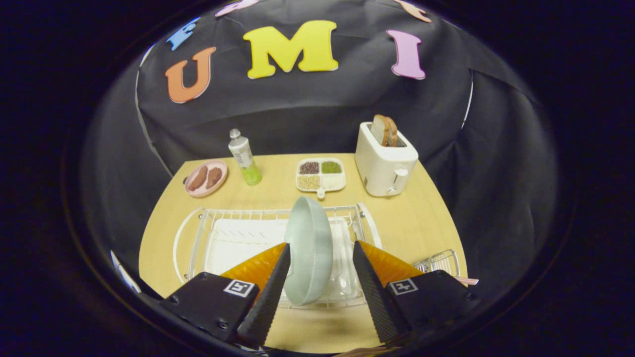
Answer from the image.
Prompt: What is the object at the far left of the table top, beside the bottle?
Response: A pink plate with brown food

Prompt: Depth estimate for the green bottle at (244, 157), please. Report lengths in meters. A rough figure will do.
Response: 0.41

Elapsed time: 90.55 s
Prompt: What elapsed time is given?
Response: 90.55 s

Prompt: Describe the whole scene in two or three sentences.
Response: A two-fingered gripper holds a pale green dish upright above a white wire rack on a light wooden table. Behind it are a pink plate of brown food, a bottle, a divided white dish and a white toaster with bread in it. Colourful letters hang on a dark fabric backdrop.

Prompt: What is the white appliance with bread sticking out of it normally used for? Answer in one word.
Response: Toasting

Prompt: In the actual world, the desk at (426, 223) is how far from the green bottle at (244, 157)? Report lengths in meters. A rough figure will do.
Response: 0.57

